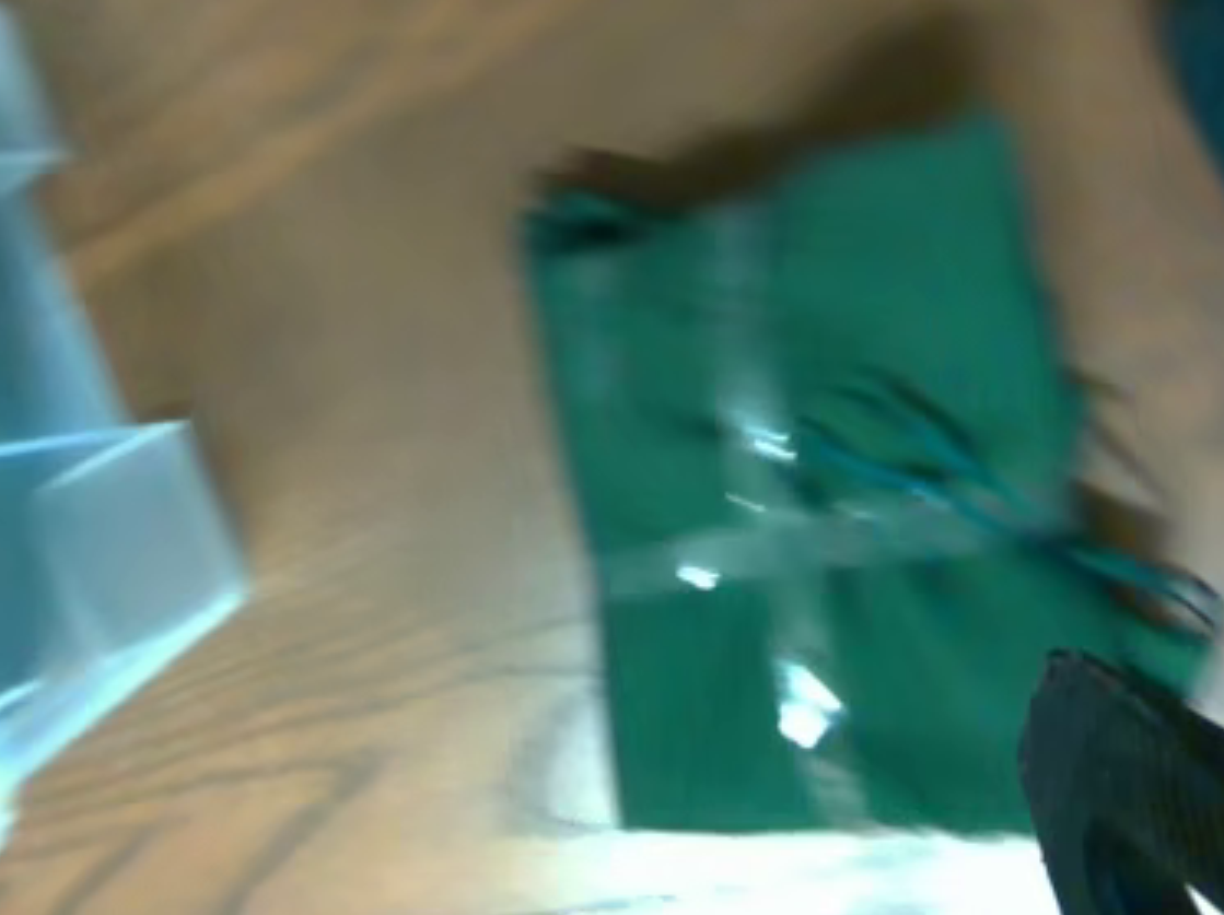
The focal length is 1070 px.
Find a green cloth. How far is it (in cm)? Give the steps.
Pixel: (887, 296)
Edges: (814, 158), (928, 824)
Size in pixels = √((928 - 814)² + (824 - 158)²) = 676 px
Physical size ≈ 15.7 cm
Depth = focal length · physical size / size in pixels = 1070 · 15.7 / 676 = 24.9 cm
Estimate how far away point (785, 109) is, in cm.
28.3
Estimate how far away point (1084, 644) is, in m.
0.229
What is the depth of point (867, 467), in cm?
24.4
